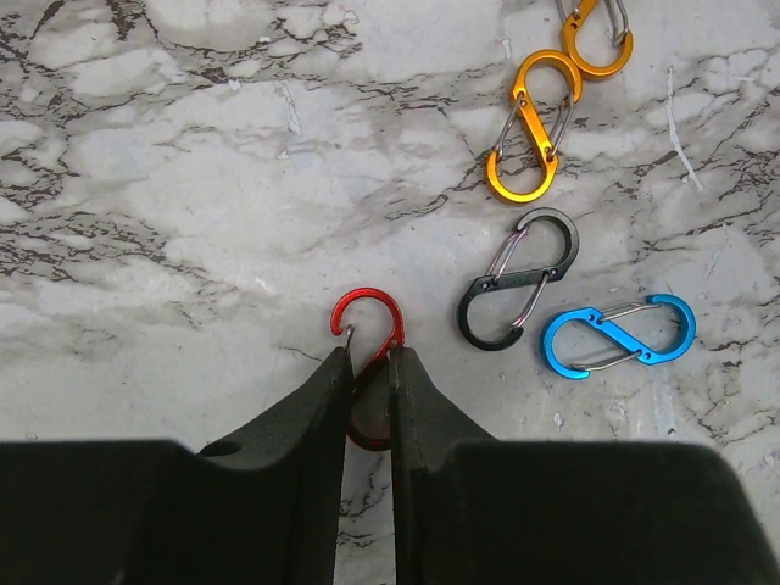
Question: If a banner gradually covered the image from the bottom up, which of the blue clip or the red S-clip would be hidden first?
Answer: The red S-clip.

Question: Would a gripper moving from the red S-clip to the blue clip need to go leftward in the frame?
Answer: No.

Question: If a cloth is pulled across the picture starting from the left edge, which gets covered first: the red S-clip or the blue clip?
Answer: The red S-clip.

Question: If a scanner read this picture from top to bottom, which of the red S-clip or the blue clip would get scanned last?
Answer: The red S-clip.

